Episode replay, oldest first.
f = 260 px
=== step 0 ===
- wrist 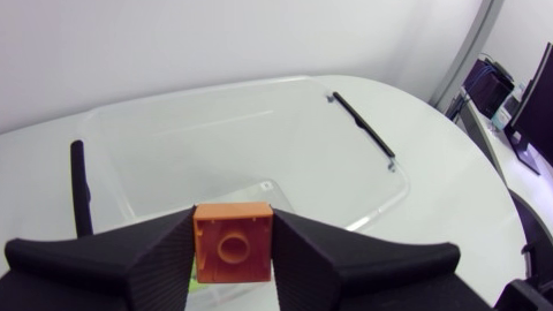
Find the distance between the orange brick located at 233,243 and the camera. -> Roughly 9.7 cm
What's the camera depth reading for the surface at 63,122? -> Roughly 37.4 cm
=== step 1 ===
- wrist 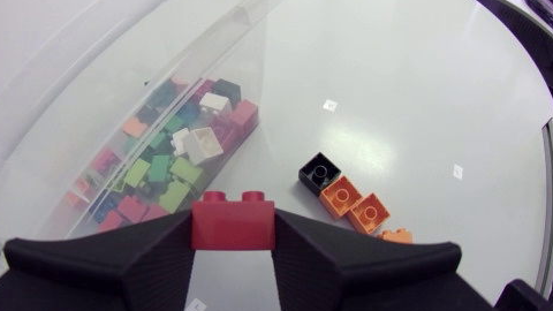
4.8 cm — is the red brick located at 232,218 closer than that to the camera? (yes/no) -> No
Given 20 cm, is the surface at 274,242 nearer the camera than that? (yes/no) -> Yes
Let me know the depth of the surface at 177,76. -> Roughly 12.7 cm
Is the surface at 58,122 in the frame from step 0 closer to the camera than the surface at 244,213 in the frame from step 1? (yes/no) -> No
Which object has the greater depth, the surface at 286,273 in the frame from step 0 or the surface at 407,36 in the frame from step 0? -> The surface at 407,36 in the frame from step 0
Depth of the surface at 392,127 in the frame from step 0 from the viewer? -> Roughly 63.4 cm
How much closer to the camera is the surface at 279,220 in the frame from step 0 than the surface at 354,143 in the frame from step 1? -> 21.4 cm
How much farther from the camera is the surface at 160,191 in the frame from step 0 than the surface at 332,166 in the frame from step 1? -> 8.2 cm
